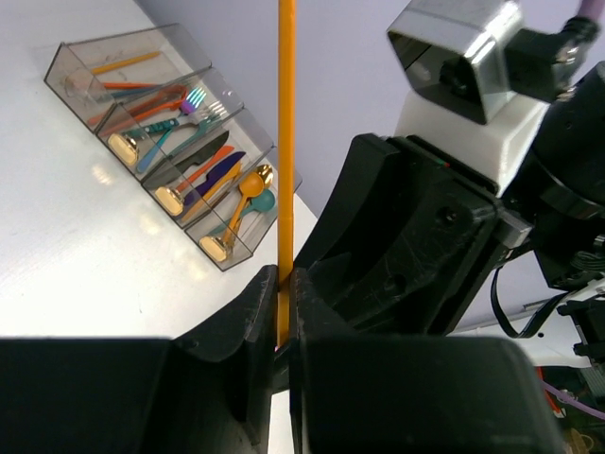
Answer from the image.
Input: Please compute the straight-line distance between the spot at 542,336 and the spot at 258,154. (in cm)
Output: 50.3 cm
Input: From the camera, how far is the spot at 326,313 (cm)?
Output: 9.4 cm
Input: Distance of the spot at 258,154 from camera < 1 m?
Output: yes
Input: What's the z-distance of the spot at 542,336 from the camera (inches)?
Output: 17.5 in
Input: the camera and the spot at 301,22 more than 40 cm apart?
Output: yes
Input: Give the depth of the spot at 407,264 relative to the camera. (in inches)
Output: 5.7 in
